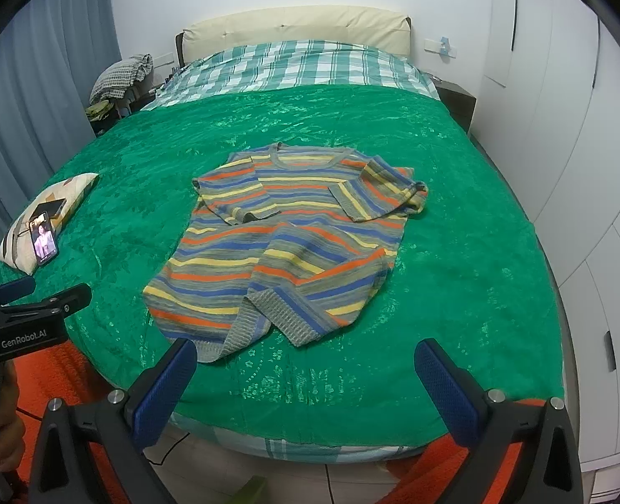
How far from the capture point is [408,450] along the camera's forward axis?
22.7 cm

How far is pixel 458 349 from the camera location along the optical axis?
0.920 ft

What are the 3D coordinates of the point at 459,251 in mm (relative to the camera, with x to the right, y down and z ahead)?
(245, -3, 372)

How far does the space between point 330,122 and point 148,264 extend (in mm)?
613

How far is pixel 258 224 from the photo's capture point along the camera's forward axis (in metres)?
0.424

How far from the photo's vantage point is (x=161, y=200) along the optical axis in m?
0.496

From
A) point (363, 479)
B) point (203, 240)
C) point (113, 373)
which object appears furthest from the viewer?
point (363, 479)

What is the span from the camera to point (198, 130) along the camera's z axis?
2.436ft

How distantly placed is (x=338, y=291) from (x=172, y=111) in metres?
1.171

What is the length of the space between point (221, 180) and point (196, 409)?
1.395 feet

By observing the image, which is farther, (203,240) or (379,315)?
(203,240)

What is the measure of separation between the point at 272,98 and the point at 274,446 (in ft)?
3.583

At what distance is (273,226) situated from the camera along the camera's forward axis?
1.377 feet

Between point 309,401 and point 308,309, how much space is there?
118mm

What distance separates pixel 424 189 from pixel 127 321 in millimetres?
560

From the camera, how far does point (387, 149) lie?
57.1 centimetres

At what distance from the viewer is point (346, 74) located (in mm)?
1093

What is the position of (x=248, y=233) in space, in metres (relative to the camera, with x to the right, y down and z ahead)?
(-0.101, -0.031, 0.413)

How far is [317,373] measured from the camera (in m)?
0.277

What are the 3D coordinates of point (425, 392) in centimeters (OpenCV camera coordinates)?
(14.1, 16.7, 25.3)

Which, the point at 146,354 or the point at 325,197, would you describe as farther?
the point at 325,197

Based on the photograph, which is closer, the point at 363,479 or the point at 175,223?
the point at 175,223

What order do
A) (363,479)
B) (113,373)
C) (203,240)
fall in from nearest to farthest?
(113,373)
(203,240)
(363,479)
